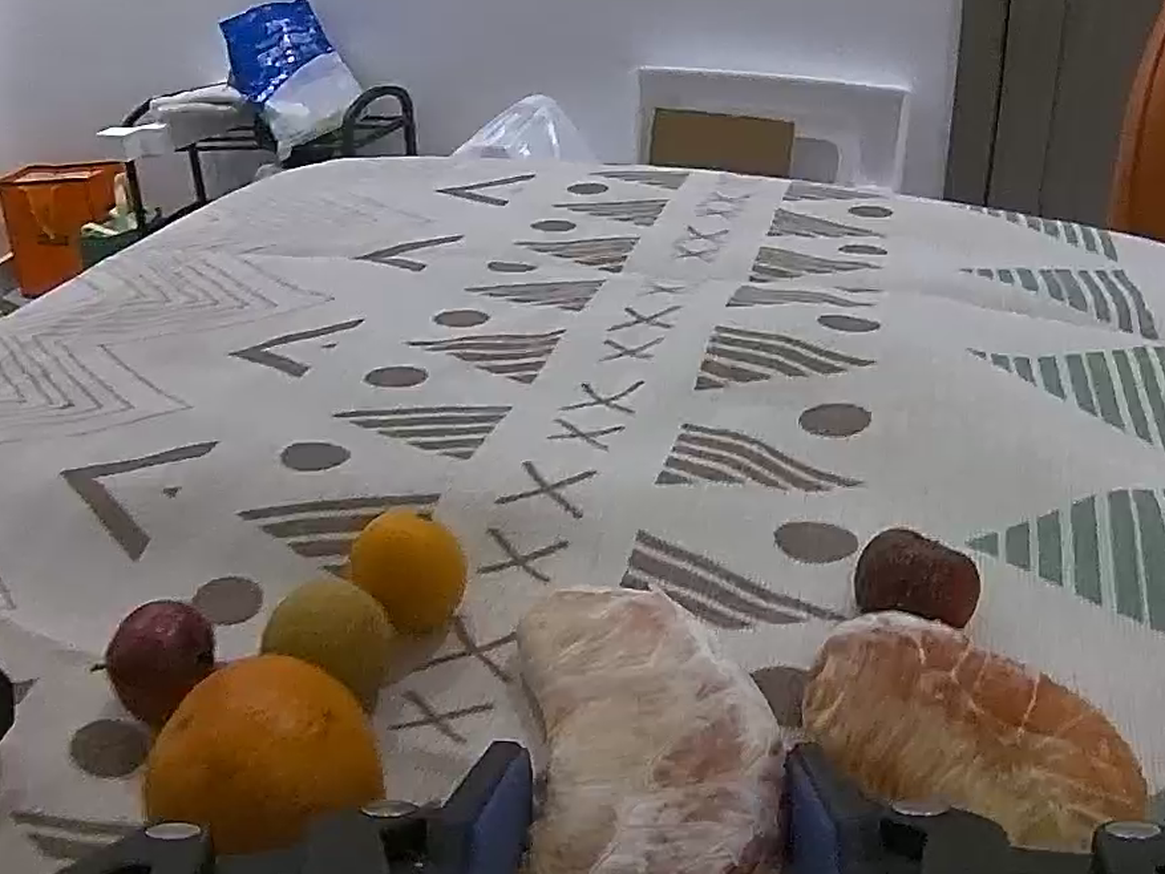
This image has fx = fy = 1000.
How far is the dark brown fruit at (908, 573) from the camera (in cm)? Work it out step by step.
True span ≈ 2.6 cm
Edge pixels: (856, 566), (981, 585)
Apparent span = √((981 − 856)² + (585 − 566)²) = 126 px
Distance = focal length × true span / apparent span = 1000 × 2.6 / 126 = 20.6 cm
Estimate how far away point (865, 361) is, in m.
0.276
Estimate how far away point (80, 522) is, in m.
0.229
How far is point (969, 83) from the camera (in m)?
1.432
